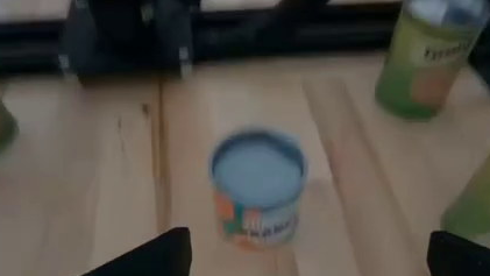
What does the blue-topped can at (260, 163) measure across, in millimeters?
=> 55mm
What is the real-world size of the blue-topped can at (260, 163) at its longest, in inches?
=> 3in
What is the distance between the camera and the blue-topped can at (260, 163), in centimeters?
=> 25cm
